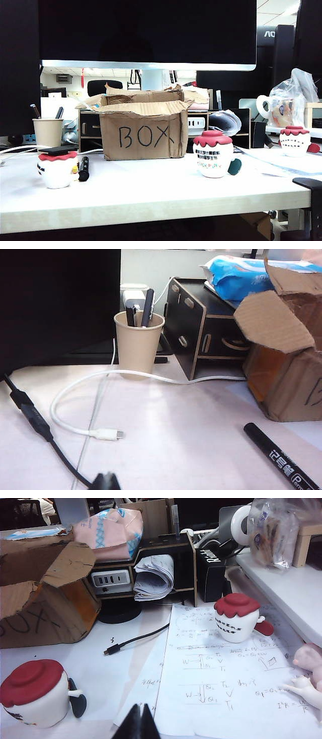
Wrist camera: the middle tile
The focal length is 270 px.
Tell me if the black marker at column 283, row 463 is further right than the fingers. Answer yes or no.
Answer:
yes
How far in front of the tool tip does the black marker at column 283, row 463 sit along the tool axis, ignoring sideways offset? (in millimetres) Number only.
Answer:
140
